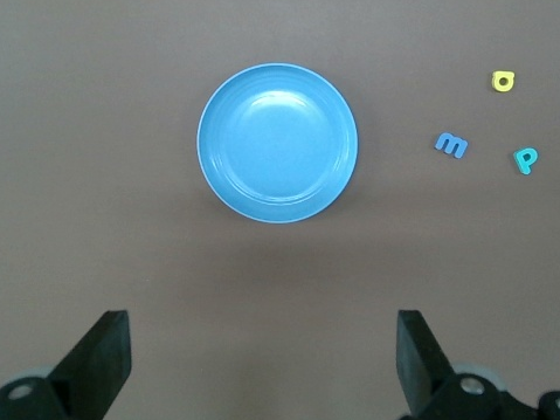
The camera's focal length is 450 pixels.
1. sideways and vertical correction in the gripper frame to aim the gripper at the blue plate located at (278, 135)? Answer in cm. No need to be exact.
1 cm to the left / 4 cm up
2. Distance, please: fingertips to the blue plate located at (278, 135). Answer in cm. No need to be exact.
approx. 42 cm
